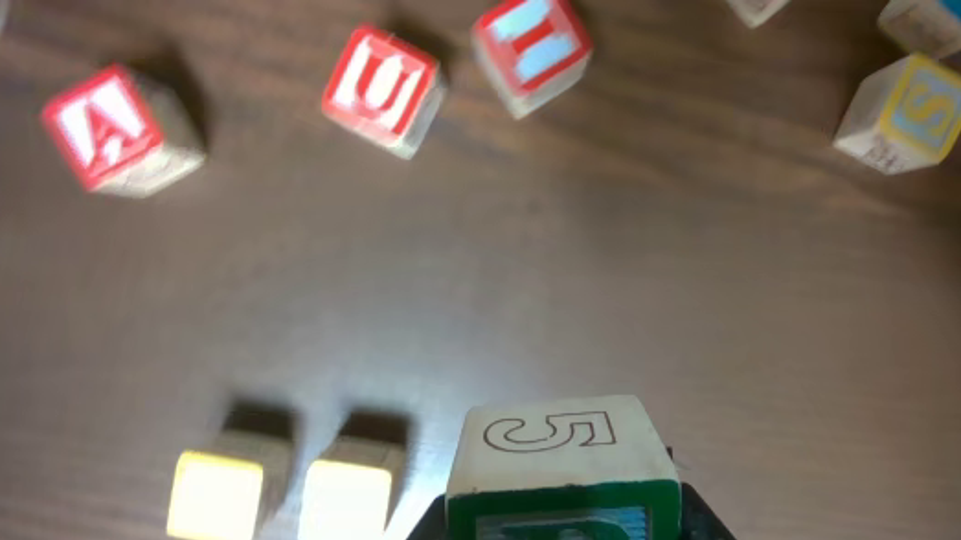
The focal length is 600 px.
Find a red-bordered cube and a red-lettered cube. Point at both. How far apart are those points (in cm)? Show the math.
Red-bordered cube: at (386, 89), depth: about 20.2 cm
Red-lettered cube: at (118, 122), depth: about 19.7 cm
Difference across the image: about 9.0 cm
Depth difference = 20.2 - 19.7 = 0.5 cm
Distance = sqrt(difference across the image^2 + depth difference^2) = sqrt(9.0^2 + 0.5^2) = 9.0 cm
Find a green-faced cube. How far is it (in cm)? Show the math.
Location: (563, 489)
Edge pixels: (449, 528), (678, 528)
Size in pixels = 678 - 449 = 229 px
Actual size: about 3.0 cm
Distance from the camera = focal length * actual size / size in pixels = 600 * 3.0 / 229 = 7.9 cm
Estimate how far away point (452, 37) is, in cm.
23.0
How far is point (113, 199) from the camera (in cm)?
22.9
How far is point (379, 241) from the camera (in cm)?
23.7
